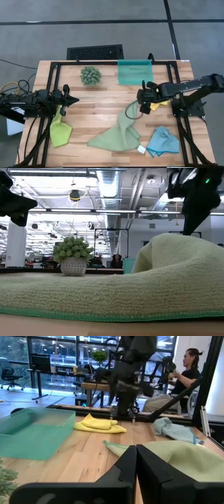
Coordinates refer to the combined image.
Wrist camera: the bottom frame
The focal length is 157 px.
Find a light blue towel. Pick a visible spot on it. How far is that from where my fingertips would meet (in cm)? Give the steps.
Where the fingertips would meet: pixel (135, 452), depth ≈ 11.0 cm
Light blue towel: pixel (172, 429), depth ≈ 58.7 cm
Ahead = object depth - fingertip depth = 58.7 - 11.0 = 47.7 cm
Right of the fingertips ≈ 18.7 cm
Down from the fingertips ≈ -0.1 cm
Distance = √(ahead² + right² + down²) = √(47.7² + 18.7² + (-0.1)²) = 51.2 cm
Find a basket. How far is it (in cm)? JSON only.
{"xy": [25, 431], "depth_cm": 50.5}
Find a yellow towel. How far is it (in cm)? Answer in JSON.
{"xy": [100, 425], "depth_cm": 58.1}
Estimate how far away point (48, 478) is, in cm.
32.6
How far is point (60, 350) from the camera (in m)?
3.284
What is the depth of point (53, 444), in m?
0.407
